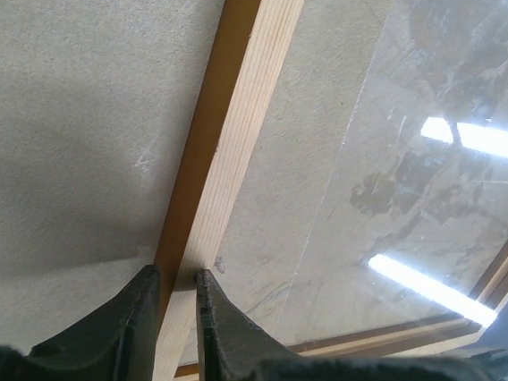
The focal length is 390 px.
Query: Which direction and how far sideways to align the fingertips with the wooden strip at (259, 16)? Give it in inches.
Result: right 1 inch
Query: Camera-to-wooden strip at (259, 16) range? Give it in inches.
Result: 4 inches
